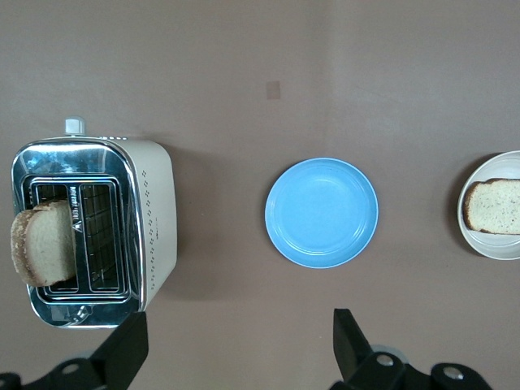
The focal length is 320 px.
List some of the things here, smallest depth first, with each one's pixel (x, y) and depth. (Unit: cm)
bread slice: [43, 244], 36.6 cm
silver toaster: [119, 192], 37.9 cm
white plate: [506, 165], 55.3 cm
bread slice: [492, 206], 55.7 cm
blue plate: [321, 212], 56.5 cm

